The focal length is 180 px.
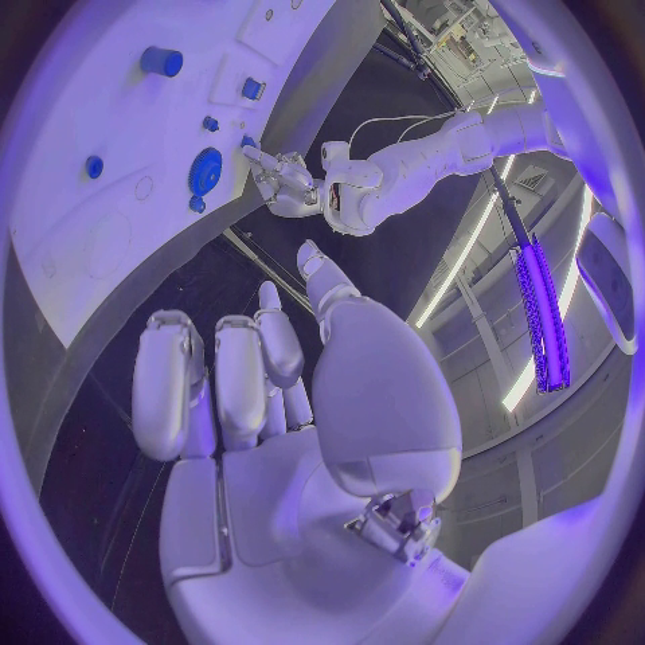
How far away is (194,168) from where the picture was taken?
0.559 ft

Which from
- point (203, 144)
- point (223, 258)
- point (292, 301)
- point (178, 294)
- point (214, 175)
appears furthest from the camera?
point (292, 301)

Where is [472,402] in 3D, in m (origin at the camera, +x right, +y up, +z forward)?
(2.284, -0.942, 1.963)

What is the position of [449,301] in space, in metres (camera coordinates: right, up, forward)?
(2.293, 0.282, 2.614)

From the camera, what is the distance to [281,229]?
107.7cm

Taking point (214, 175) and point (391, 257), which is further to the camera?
point (391, 257)

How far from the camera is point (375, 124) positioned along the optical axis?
743mm

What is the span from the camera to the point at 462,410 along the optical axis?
203.9 centimetres

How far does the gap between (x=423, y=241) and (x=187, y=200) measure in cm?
133.3

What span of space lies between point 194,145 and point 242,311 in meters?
0.719

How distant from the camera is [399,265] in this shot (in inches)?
45.18

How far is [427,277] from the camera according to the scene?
1158 millimetres

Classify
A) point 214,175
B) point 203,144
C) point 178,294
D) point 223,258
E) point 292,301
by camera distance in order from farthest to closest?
point 292,301
point 223,258
point 178,294
point 214,175
point 203,144

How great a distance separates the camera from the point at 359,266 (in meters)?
1.162

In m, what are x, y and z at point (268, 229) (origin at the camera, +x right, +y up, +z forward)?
(-0.305, 0.475, 1.073)

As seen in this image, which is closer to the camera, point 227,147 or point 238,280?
point 227,147

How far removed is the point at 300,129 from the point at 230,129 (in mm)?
316

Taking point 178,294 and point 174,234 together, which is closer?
point 174,234

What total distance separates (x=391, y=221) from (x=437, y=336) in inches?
86.73

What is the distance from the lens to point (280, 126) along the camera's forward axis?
30.8cm

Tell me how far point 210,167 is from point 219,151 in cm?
3.9

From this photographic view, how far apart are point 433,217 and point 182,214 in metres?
1.395

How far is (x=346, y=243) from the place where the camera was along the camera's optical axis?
111.5 cm
